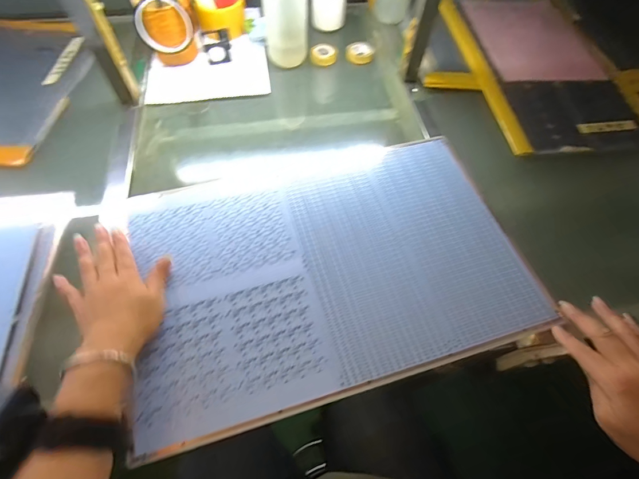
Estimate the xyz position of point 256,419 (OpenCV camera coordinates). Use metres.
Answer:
(-0.067, 0.190, 0.354)

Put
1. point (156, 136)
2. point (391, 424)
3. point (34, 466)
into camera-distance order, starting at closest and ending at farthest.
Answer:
1. point (34, 466)
2. point (391, 424)
3. point (156, 136)

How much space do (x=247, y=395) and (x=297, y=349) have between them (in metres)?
0.071

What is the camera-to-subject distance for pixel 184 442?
0.338 m

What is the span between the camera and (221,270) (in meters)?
0.433

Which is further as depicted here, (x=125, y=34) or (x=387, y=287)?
(x=125, y=34)

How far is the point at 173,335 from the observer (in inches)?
15.42

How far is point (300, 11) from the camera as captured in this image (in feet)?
1.888

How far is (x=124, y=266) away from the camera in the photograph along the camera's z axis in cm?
40.7

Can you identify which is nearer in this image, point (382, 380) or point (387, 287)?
point (382, 380)

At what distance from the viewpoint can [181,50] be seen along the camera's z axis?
610 millimetres

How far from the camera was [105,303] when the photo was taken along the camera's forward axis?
1.218 ft

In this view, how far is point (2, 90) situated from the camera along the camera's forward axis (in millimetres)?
611

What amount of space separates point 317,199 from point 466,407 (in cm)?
61.9

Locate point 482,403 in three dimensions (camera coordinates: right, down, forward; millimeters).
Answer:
(363, 365, 746)

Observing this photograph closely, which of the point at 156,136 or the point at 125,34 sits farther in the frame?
the point at 125,34

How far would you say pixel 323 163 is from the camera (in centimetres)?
53.3

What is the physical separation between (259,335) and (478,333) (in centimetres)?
26.3

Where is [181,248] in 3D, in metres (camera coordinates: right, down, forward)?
(-0.184, 0.013, 0.445)

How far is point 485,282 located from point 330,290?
0.665 ft

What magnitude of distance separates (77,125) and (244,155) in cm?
33.1

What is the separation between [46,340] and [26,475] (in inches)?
7.51

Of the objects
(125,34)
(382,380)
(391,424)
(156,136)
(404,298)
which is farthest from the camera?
(125,34)
